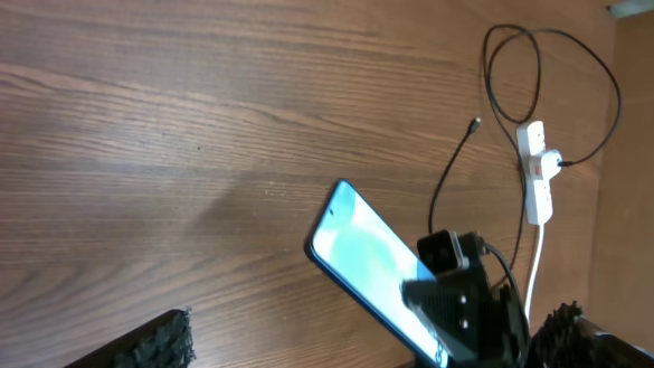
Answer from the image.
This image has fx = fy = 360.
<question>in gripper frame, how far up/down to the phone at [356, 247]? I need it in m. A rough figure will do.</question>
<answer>Down by 0.07 metres.</answer>
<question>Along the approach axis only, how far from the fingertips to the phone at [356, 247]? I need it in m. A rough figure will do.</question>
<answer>0.14 metres.</answer>
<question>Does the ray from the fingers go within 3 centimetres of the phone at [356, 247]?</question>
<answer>No.</answer>
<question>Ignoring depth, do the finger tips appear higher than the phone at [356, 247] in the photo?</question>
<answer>No.</answer>
